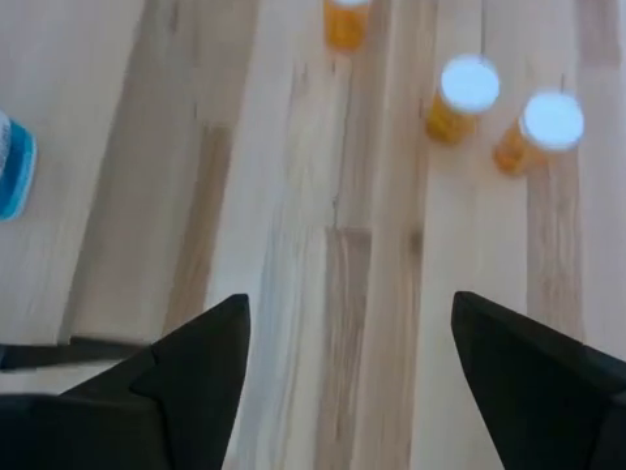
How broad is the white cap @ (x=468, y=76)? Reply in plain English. A grasp on the white cap @ (x=468, y=76) requires a jaw opening of about 4.4 cm.
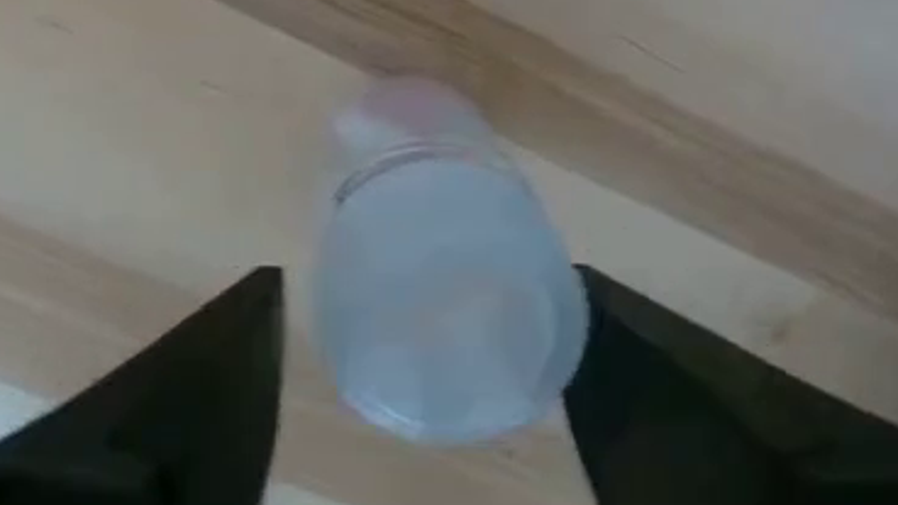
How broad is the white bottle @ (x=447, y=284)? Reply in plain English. A grasp on the white bottle @ (x=447, y=284) requires a jaw opening of about 3.3 cm.
